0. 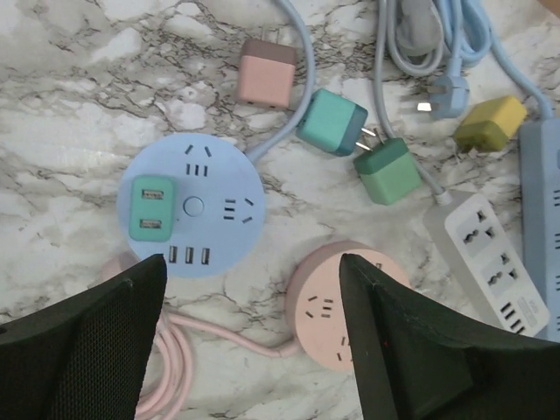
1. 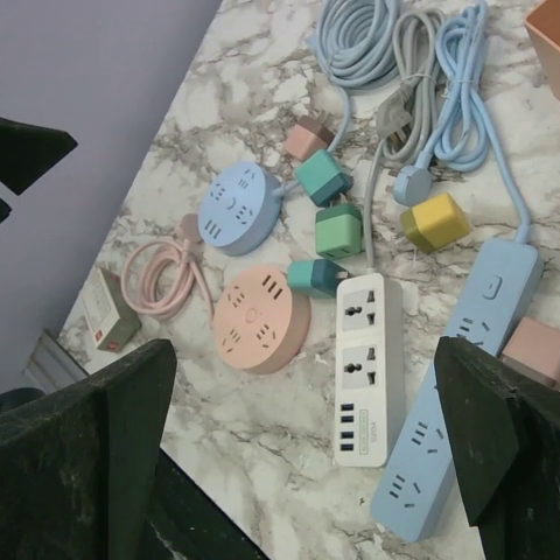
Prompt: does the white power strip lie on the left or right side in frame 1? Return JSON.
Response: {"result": "right"}

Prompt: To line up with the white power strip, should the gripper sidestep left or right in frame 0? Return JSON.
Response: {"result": "right"}

